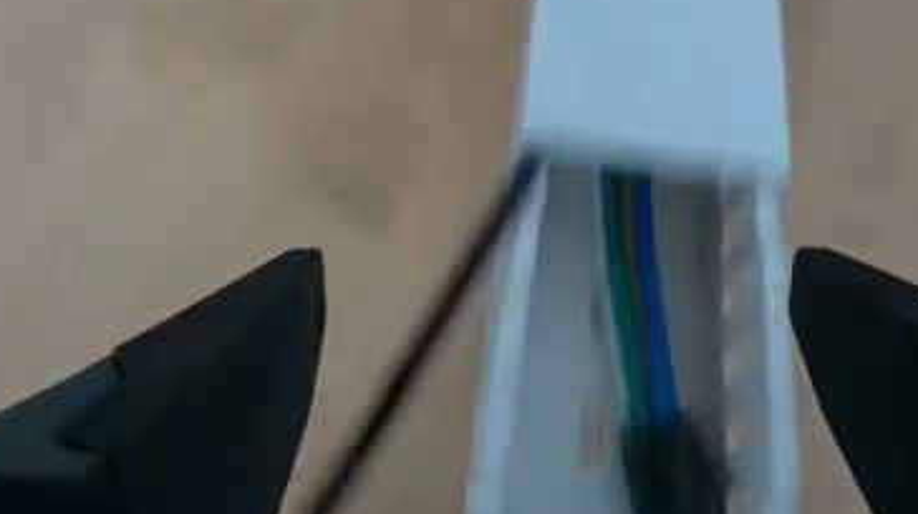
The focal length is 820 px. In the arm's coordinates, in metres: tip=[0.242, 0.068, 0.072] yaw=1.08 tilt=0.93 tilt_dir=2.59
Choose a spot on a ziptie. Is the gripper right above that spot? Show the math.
Ziptie: at (402, 376)
Spot straight below the gripper: (514, 422)
Gap right in the picture ≈ -0.024 m
Gap up in the picture ≈ 0.009 m
Picture right, in the arm's axes = (cos(yaw), sin(yaw)) = (cos(1.08), sin(1.08)) = (0.471, 0.882)
Picture up, in the arm's axes = (-sin(yaw), cos(yaw)) = (-0.882, 0.471)
Move = gap right × picture right + gap up × picture up = -0.024 × (0.471, 0.882) + 0.009 × (-0.882, 0.471) = (-0.019, -0.017) m
Target = tip + move = (0.242, 0.068) + (-0.019, -0.017) = (0.223, 0.051) m
Distance to move = √((-0.019)² + (-0.017)²) = 0.025 m
Lined up (within 0.02 m)? 0.025 ≥ 0.02, so no
